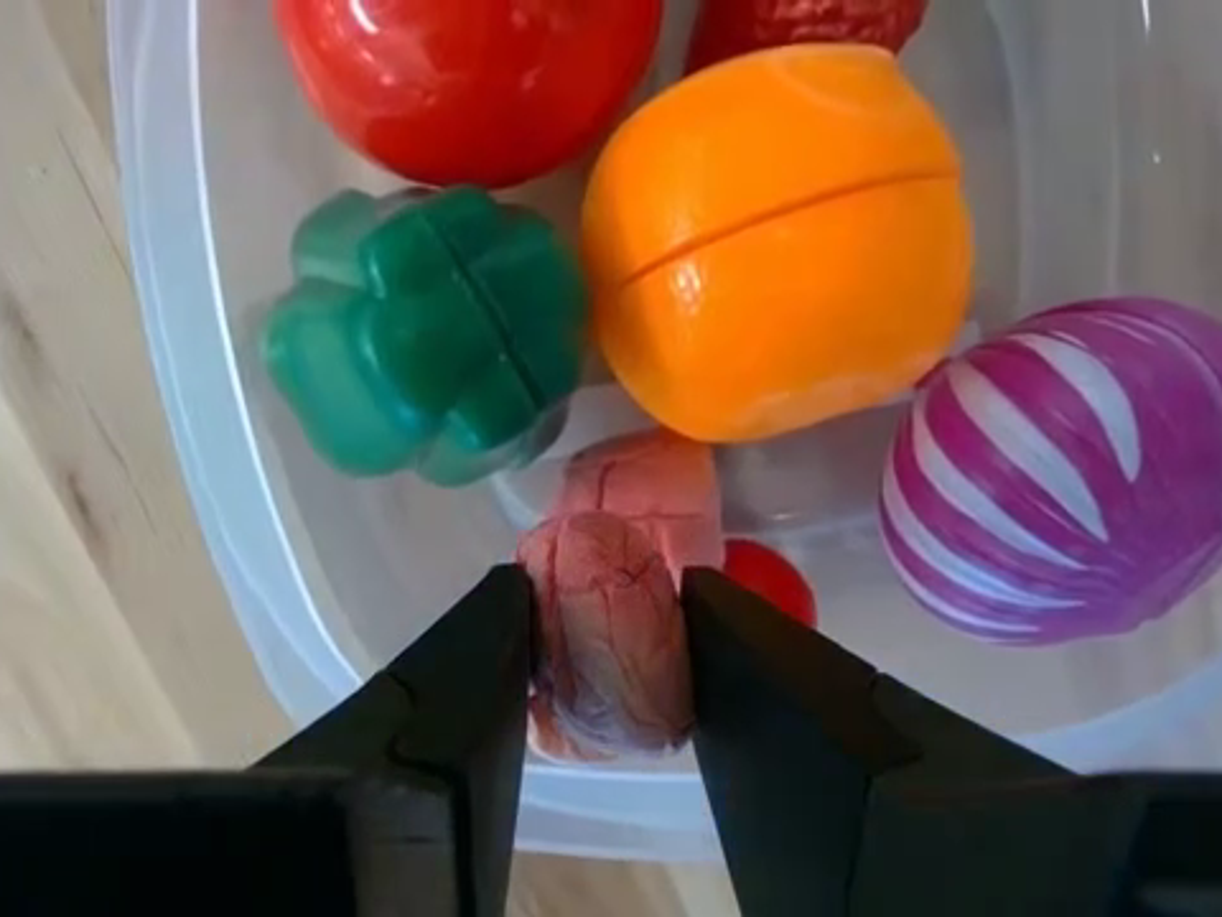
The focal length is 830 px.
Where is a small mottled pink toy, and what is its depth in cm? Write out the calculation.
Location: (614, 661)
Endpoints: (596, 512), (613, 753)
Size in the image = sqrt((613 - 596)^2 + (753 - 512)^2) = 242 px
Real size ≈ 2.8 cm
Depth = focal length * real size / size in the image = 830 * 2.8 / 242 = 9.6 cm
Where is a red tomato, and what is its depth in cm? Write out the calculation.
Location: (472, 90)
Endpoints: (309, 94), (630, 94)
Size in the image = 630 - 309 = 321 px
Real size ≈ 4.3 cm
Depth = focal length * real size / size in the image = 830 * 4.3 / 321 = 11.1 cm
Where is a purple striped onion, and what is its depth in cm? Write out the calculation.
Location: (1078, 475)
Endpoints: (1010, 327), (1155, 617)
Size in the image = sqrt((1155 - 1010)^2 + (617 - 327)^2) = 324 px
Real size ≈ 4.4 cm
Depth = focal length * real size / size in the image = 830 * 4.4 / 324 = 11.3 cm
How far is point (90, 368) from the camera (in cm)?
16.3
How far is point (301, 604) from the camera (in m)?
0.172
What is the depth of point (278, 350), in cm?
11.1
